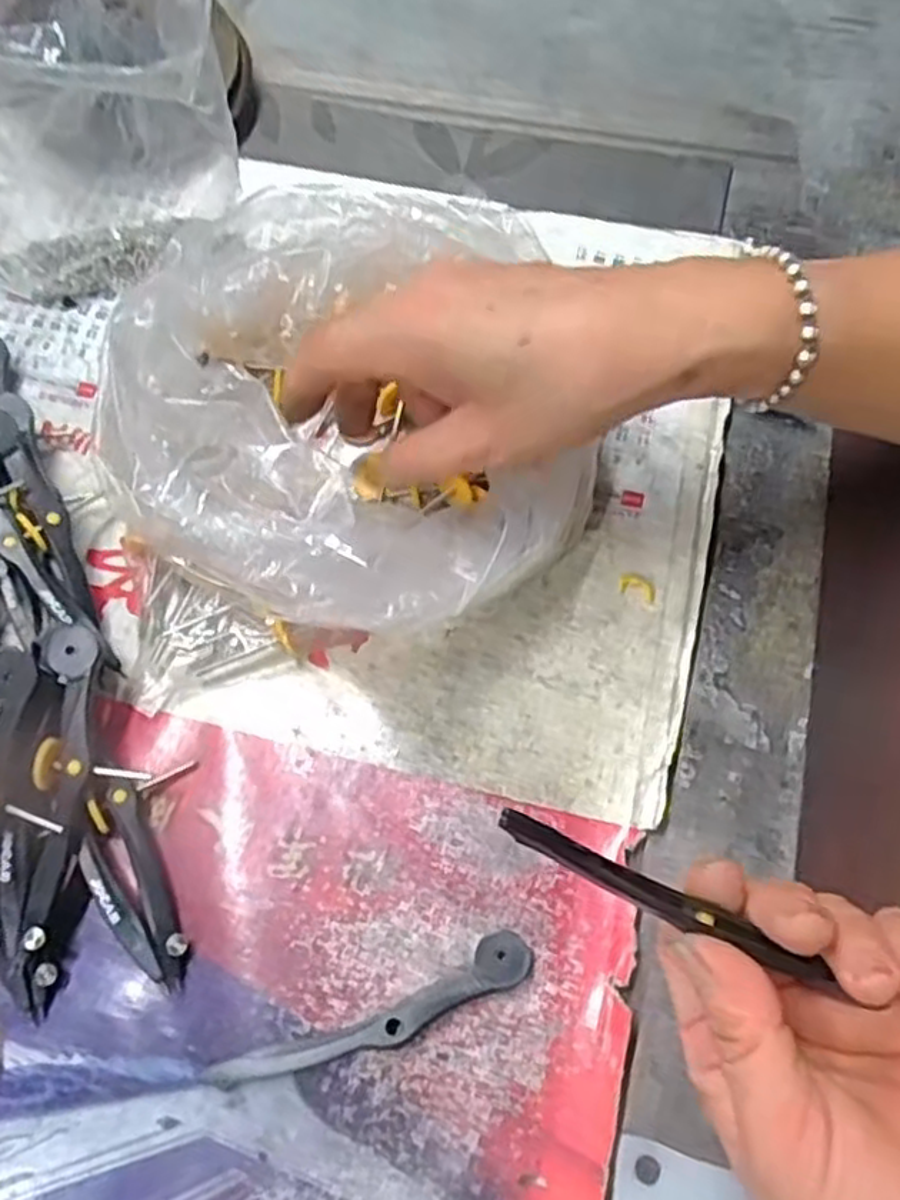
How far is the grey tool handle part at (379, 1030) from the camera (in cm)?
29.6
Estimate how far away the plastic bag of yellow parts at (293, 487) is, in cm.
33.8
